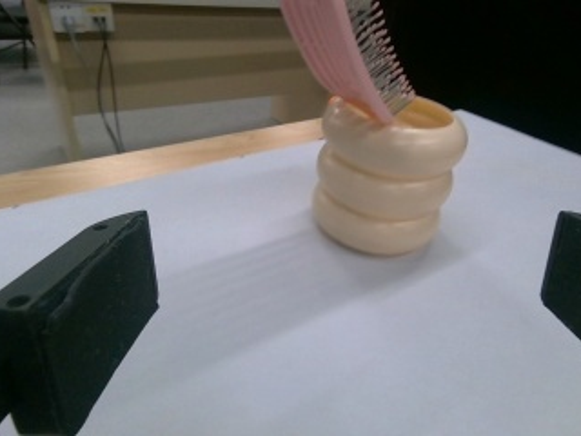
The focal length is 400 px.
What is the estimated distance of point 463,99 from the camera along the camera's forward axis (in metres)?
1.24

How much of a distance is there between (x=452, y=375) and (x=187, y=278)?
17.2 centimetres

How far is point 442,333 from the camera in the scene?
238 millimetres

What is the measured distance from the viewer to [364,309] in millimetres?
250

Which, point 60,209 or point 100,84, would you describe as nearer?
point 60,209

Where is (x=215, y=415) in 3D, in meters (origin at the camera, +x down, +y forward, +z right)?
(0.094, 0.189, -0.036)

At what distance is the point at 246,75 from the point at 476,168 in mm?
1366

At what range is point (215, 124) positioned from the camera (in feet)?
6.90

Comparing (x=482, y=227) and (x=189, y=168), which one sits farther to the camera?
(x=189, y=168)

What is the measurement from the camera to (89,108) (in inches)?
54.87

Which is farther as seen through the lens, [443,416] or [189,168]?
[189,168]

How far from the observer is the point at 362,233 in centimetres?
28.4

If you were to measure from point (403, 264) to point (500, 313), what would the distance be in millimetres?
71

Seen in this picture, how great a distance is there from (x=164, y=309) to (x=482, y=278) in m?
0.22

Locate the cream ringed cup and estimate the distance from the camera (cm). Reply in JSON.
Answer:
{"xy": [387, 178], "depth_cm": 25.9}

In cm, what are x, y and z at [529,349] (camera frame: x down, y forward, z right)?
(8.0, 23.2, 14.5)

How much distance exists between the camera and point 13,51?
307.5 cm

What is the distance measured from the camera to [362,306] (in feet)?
0.83
